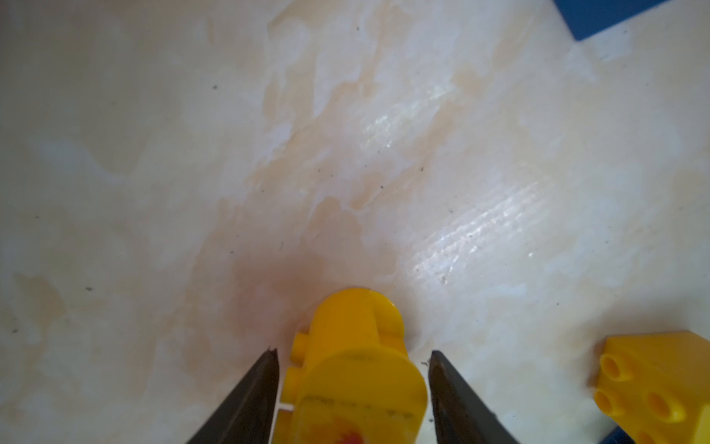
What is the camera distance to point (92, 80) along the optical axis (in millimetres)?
80

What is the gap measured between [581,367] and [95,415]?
211 mm

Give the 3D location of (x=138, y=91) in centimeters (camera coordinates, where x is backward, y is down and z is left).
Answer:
(-8.1, -3.9, 7.0)

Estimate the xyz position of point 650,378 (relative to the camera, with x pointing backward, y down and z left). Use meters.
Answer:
(-0.097, 0.054, -0.110)

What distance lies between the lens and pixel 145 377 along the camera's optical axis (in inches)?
4.19

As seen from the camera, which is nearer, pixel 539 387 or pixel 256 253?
pixel 256 253

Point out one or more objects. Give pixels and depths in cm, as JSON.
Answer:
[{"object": "bench", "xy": [349, 150], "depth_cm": 8.9}]

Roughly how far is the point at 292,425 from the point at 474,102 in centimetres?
11.1

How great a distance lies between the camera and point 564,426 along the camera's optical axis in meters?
0.12

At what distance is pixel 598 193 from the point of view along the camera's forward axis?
0.10 m

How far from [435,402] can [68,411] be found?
14.9 centimetres

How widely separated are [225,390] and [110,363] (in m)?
0.05

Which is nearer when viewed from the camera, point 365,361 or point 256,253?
point 365,361

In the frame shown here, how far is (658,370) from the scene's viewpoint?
0.10m

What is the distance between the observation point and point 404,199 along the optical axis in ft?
0.31

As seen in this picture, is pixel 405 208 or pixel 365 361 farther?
pixel 405 208

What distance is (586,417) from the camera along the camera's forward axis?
0.404 ft

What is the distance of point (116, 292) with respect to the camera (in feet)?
0.32
